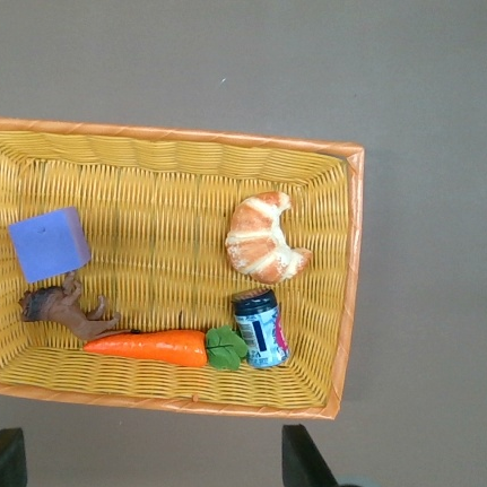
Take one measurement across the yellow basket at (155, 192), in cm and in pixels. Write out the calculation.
Physical span ≈ 28.3 cm
Opposite edges: (145, 407), (163, 128)
Apparent span = sqrt((163 - 145)^2 + (407 - 128)^2) = 280 px
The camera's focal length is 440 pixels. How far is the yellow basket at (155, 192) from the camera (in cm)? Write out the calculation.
Distance from the camera = focal length * physical span / apparent span = 440 * 28.3 / 280 = 44.5 cm
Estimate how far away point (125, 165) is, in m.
0.475
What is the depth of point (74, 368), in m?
0.490
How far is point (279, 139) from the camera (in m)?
0.412
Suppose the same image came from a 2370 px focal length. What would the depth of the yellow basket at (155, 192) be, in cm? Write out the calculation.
Distance from the camera = focal length * physical span / apparent span = 2370 * 28.3 / 280 = 239.5 cm
